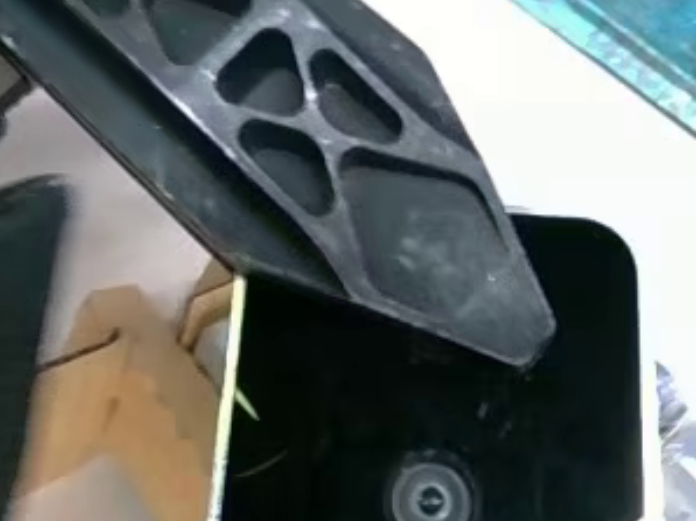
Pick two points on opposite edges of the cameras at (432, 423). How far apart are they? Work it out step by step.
Real size ≈ 4.5 cm
Opposite edges: (222, 404), (655, 445)
Size in the image = √((655 − 222)² + (445 − 404)²) = 435 px
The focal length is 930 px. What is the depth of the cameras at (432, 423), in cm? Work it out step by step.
Distance from the camera = focal length × real size ÷ size in the image = 930 × 4.5 ÷ 435 = 9.6 cm
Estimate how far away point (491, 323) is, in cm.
9.1
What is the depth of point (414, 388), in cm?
9.6
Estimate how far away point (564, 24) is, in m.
0.510
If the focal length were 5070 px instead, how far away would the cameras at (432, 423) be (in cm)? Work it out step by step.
Distance from the camera = focal length × real size ÷ size in the image = 5070 × 4.5 ÷ 435 = 52.4 cm
